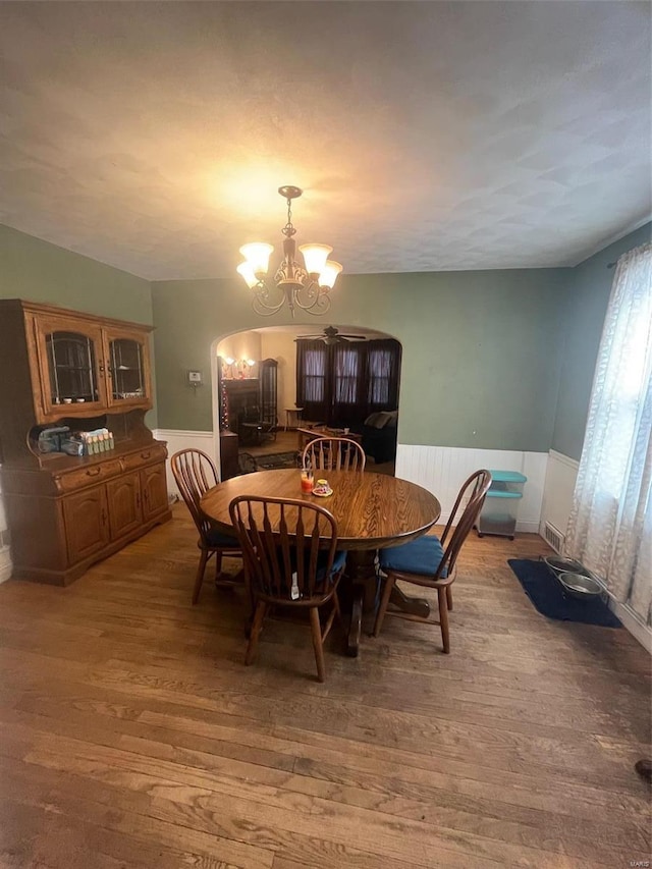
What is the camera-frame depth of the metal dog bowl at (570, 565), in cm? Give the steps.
Opposite edges: (544, 558), (590, 577)
Real size parallel to the image plane ≈ 38.4 cm
Size in the image = √((590 − 544)² + (577 − 558)²) = 50 px
Focal length ≈ 350 px
Depth = focal length × real size ÷ size in the image = 350 × 38.4 ÷ 50 = 268.8 cm
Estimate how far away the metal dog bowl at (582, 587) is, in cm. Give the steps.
Opposite edges: (558, 579), (603, 591)
Real size parallel to the image plane ≈ 32.6 cm
Size in the image = √((603 − 558)² + (591 − 579)²) = 47 px
Depth = focal length × real size ÷ size in the image = 350 × 32.6 ÷ 47 = 242.8 cm
